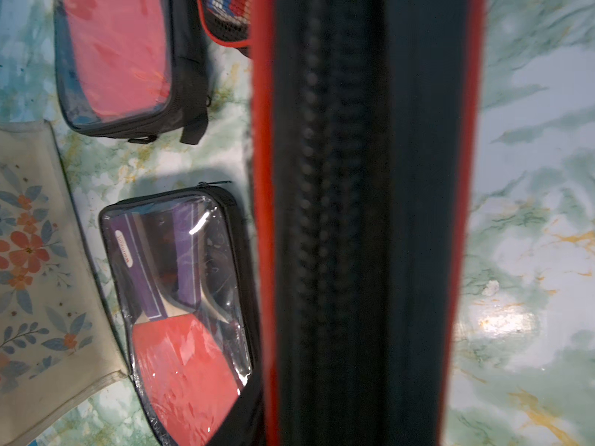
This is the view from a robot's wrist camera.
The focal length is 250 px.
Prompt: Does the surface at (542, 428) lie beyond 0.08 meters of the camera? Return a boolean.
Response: true

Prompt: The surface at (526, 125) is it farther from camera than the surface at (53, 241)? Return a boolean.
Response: false

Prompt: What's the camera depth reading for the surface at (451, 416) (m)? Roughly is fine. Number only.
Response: 0.16

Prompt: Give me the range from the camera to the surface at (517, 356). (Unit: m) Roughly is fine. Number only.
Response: 0.14

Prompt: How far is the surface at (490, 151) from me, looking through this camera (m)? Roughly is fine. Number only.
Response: 0.14

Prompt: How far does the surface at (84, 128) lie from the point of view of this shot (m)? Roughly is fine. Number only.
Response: 0.25

